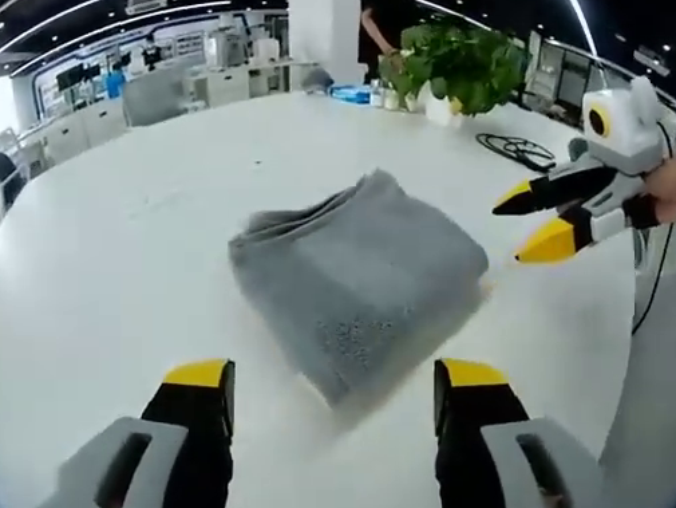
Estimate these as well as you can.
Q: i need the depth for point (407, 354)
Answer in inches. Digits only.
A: 8.0
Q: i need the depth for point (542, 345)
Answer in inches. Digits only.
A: 7.9
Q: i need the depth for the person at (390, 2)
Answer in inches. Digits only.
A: 44.1
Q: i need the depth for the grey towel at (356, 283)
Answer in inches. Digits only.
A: 7.9
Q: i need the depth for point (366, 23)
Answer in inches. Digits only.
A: 48.0
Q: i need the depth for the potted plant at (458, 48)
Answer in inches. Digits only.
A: 19.5
